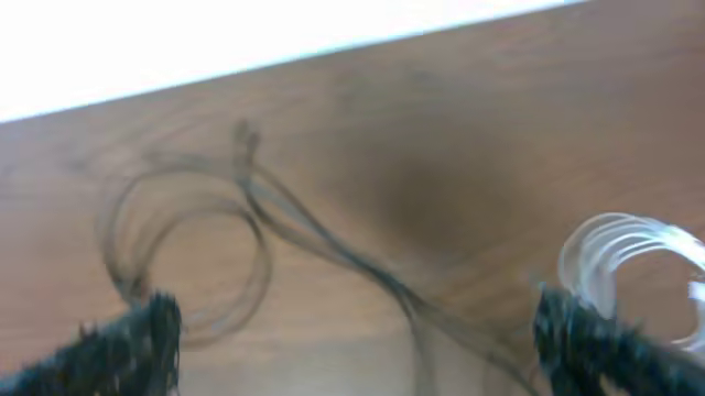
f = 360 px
Prompt: In which direction and by how much should the end effector translate sideways to align with the pale coils at (622, 248)?
Response: 24.0 cm to the right.

Prompt: how far forward along the gripper's pointing direction is the pale coils at (622, 248) relative to the finger tips
Response: 19.5 cm.

